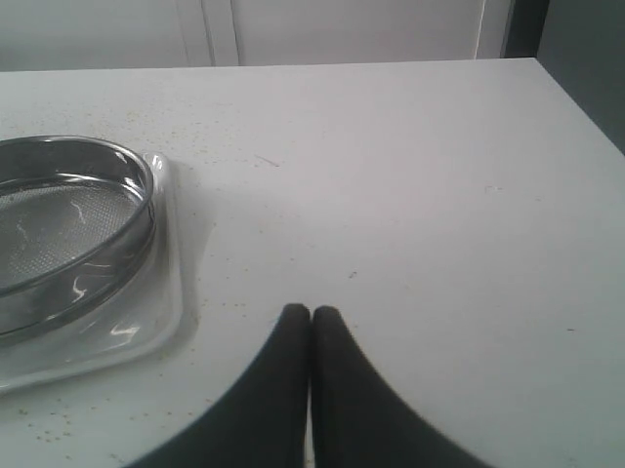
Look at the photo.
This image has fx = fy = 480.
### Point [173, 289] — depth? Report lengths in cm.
34.8 centimeters

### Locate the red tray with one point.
not visible

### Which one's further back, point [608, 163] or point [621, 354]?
point [608, 163]

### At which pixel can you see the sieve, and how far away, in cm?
[68, 224], 39.5 centimeters

